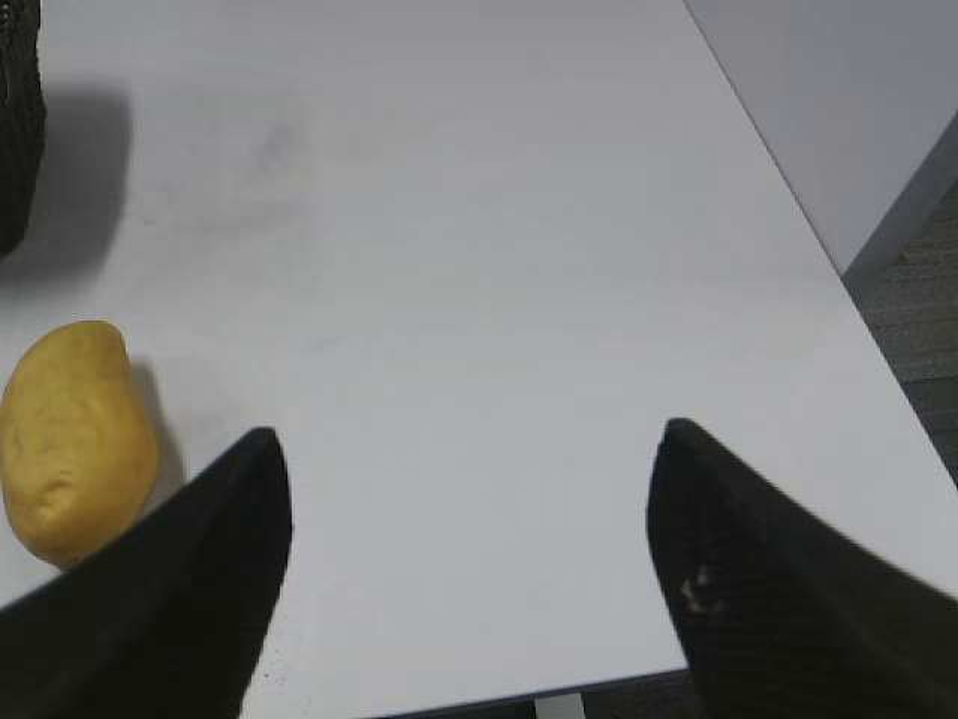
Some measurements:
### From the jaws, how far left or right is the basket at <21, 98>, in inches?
For the basket at <21, 98>: 9.4 in to the left.

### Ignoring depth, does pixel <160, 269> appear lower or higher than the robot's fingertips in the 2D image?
In the 2D image, pixel <160, 269> appears higher than the robot's fingertips.

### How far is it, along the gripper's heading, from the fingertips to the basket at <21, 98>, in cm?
It's 32.2 cm.

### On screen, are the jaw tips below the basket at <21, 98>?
Yes.

